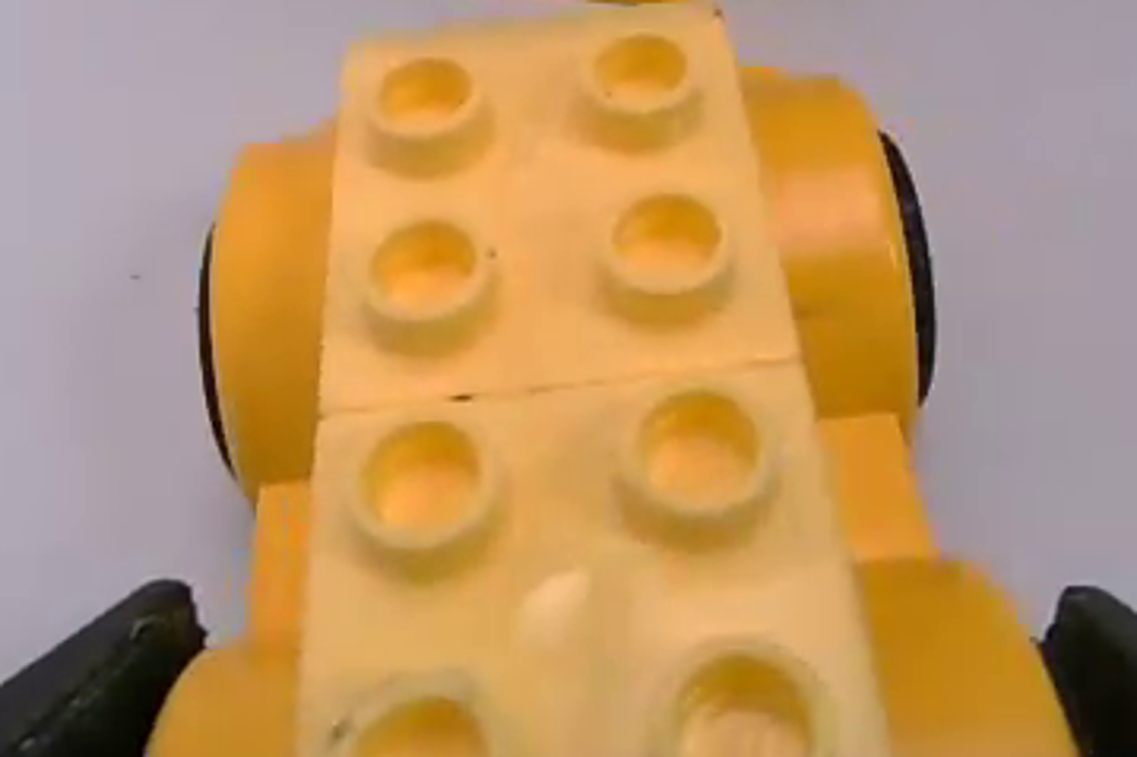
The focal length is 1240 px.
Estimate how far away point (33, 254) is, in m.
0.14
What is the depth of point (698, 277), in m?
0.08
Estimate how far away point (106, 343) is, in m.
0.13
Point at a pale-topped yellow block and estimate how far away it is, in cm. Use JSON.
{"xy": [546, 185], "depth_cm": 9.0}
